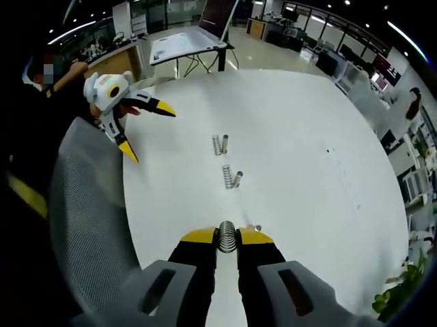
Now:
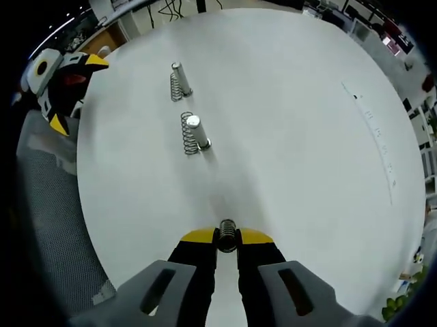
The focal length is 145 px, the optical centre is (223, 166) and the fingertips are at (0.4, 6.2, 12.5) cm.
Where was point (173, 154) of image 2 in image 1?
[208, 184]
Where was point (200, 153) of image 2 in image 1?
[232, 189]
